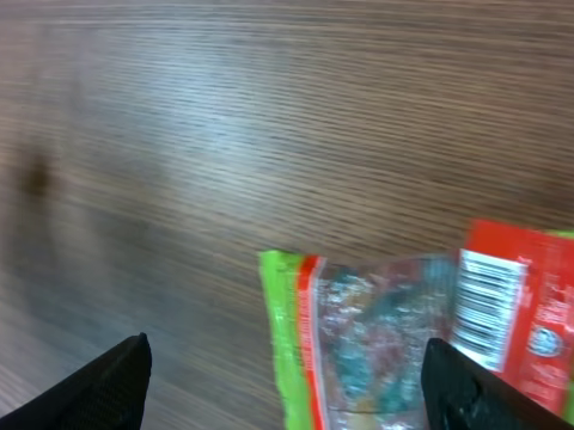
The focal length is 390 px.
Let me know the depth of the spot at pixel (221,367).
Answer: 19.3 centimeters from the camera.
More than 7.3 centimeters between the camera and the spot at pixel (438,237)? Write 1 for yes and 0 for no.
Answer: 1
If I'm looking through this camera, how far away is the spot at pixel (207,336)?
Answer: It's 19.6 centimeters away.
